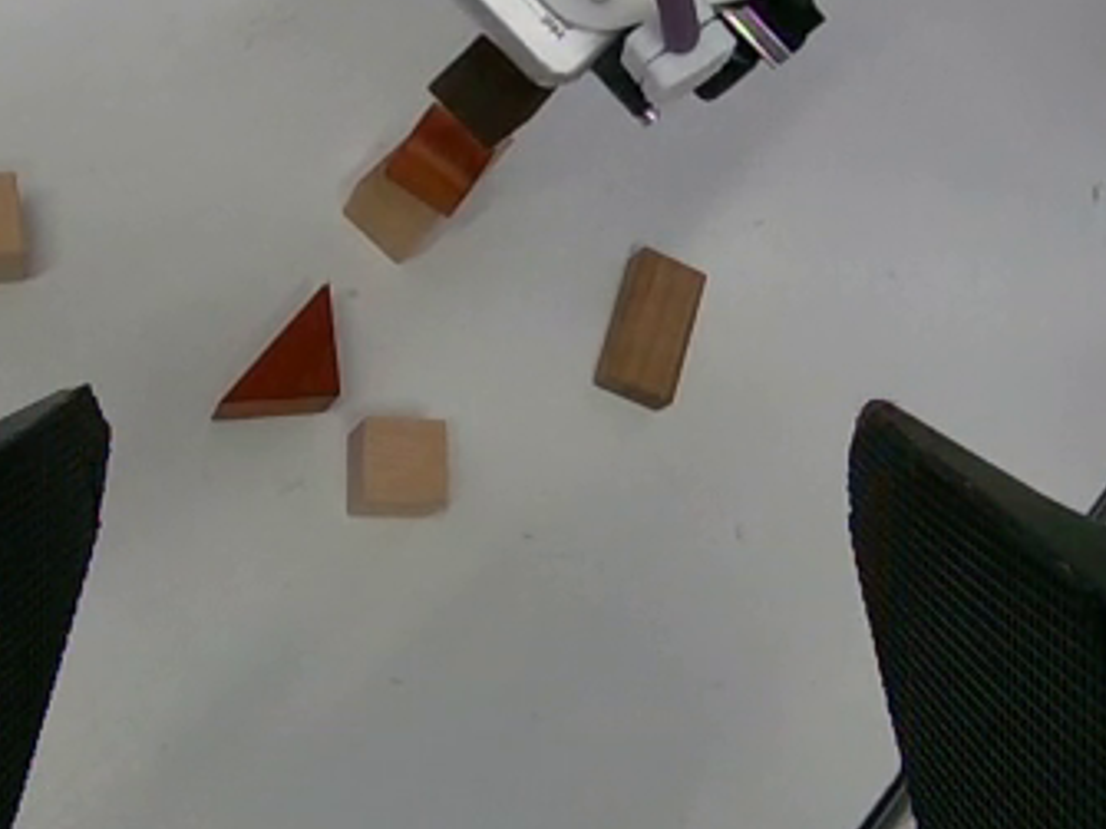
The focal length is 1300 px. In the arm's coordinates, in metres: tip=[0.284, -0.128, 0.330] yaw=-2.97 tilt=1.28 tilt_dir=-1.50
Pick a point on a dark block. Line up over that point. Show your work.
Dark block: at (473, 84)
Where the gripper would land: (212, 657)
Gap right in the image ≈ 0.056 m
Gap up in the image ≈ 0.169 m
Image right, in the arm's axes = (cos(yaw), sin(yaw)) = (cos(-2.97), sin(-2.97)) = (-0.985, -0.171)
Image up, in the arm's axes = (-sin(yaw), cos(yaw)) = (0.171, -0.985)
Move = gap right × image right + gap up × image up = 0.056 × (-0.985, -0.171) + 0.169 × (0.171, -0.985) = (-0.026, -0.176) m
New position = tip + move = (0.284, -0.128) + (-0.026, -0.176) = (0.258, -0.304) m
Distance to move = √((-0.026)² + (-0.176)²) = 0.178 m
Lined up to begin with (within 0.02 m)? 0.178 ≥ 0.02, so no
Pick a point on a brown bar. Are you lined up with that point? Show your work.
Brown bar: at (648, 328)
Where the gripper would land: (212, 657)
Gap right in the image ≈ 0.157 m
Gap up in the image ≈ 0.130 m
Image right, in the arm's axes = (cos(yaw), sin(yaw)) = (cos(-2.97), sin(-2.97)) = (-0.985, -0.171)
Image up, in the arm's axes = (-sin(yaw), cos(yaw)) = (0.171, -0.985)
Move = gap right × image right + gap up × image up = 0.157 × (-0.985, -0.171) + 0.130 × (0.171, -0.985) = (-0.132, -0.155) m
New position = tip + move = (0.284, -0.128) + (-0.132, -0.155) = (0.152, -0.283) m
Distance to move = √((-0.132)² + (-0.155)²) = 0.204 m
Lined up (within 0.02 m)? 0.204 ≥ 0.02, so no
